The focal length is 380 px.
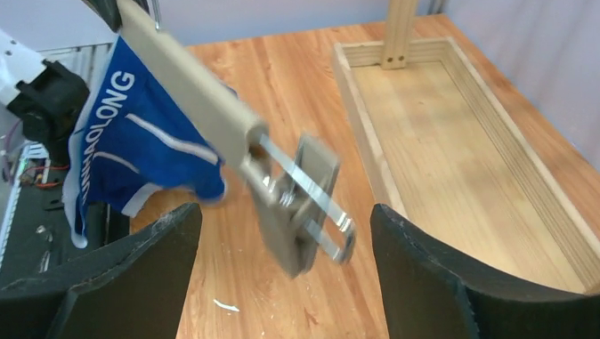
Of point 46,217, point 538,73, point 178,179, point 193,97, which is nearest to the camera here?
point 193,97

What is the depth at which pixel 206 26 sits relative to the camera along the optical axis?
804 millimetres

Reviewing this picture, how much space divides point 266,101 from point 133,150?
1.058ft

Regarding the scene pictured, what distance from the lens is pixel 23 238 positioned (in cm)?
49.5

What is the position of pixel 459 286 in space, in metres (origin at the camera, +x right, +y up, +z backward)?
(0.029, -0.021, -0.070)

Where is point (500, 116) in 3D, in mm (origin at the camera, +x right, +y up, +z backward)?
(317, 84, -598)

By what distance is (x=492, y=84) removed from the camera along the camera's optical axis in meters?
0.73

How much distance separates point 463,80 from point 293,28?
1.270 feet

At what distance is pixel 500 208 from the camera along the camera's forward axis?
1.775ft

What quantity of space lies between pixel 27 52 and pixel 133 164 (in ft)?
0.69

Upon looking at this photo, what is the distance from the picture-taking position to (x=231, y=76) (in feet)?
2.39

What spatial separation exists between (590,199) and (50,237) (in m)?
0.76

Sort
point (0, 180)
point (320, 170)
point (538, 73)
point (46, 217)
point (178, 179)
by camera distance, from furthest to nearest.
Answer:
point (538, 73) → point (0, 180) → point (46, 217) → point (178, 179) → point (320, 170)

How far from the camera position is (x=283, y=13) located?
0.82 m

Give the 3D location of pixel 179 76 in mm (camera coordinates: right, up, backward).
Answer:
(-52, 41, -165)

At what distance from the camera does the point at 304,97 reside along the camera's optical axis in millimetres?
692

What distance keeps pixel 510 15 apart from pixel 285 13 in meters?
0.45

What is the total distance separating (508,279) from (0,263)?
0.58m

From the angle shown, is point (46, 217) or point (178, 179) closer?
point (178, 179)

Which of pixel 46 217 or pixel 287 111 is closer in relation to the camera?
pixel 46 217

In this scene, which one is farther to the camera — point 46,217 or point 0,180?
point 0,180

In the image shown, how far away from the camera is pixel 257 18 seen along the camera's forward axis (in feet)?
2.68

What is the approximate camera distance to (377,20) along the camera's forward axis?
885 mm
